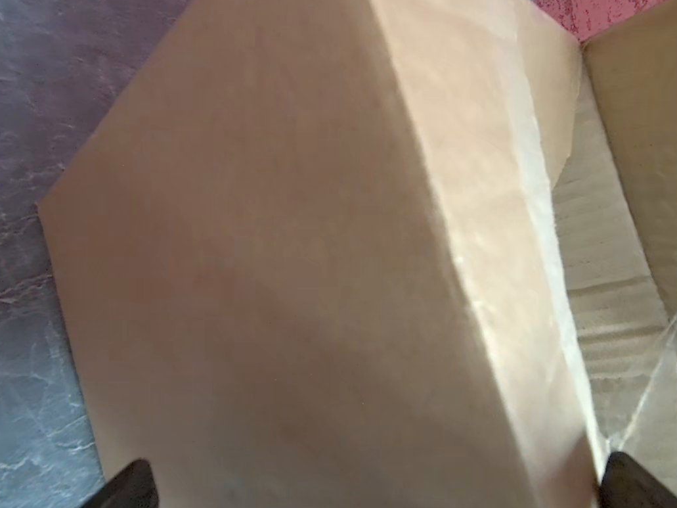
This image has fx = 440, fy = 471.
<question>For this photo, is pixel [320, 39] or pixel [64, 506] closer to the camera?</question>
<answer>pixel [320, 39]</answer>
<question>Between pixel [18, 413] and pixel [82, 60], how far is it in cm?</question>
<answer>about 13.2 centimeters</answer>
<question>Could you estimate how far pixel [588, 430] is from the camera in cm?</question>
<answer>about 8.9 centimeters</answer>
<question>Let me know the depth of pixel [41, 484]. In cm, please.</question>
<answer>about 16.1 centimeters</answer>
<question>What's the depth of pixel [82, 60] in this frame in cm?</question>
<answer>about 19.7 centimeters</answer>
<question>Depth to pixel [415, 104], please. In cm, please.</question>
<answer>about 5.9 centimeters</answer>
